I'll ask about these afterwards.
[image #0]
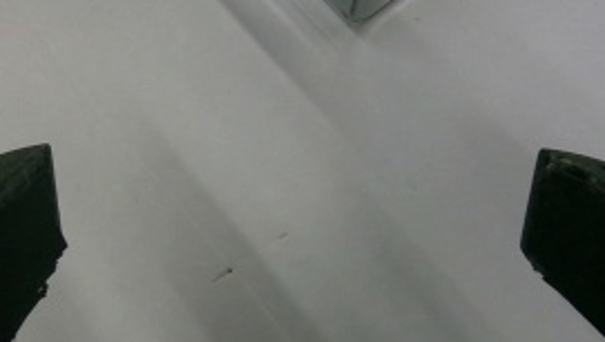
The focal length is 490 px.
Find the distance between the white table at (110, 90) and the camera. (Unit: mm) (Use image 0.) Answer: 142
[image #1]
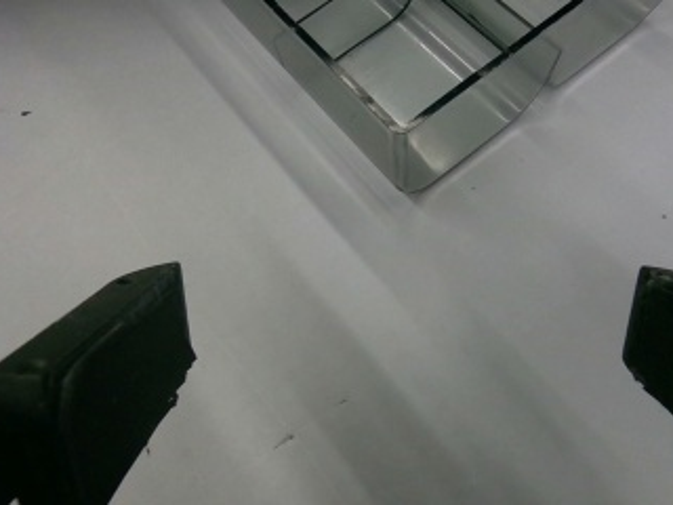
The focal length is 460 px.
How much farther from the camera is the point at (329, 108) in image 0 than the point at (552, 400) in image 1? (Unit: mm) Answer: 21
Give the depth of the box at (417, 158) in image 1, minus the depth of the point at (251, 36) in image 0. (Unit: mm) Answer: -27
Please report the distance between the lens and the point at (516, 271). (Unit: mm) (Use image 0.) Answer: 136
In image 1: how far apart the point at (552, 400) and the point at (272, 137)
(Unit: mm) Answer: 122
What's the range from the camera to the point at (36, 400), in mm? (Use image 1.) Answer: 55
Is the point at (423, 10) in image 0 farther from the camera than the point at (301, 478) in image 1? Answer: yes
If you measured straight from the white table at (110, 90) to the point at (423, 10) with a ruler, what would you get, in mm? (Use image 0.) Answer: 99
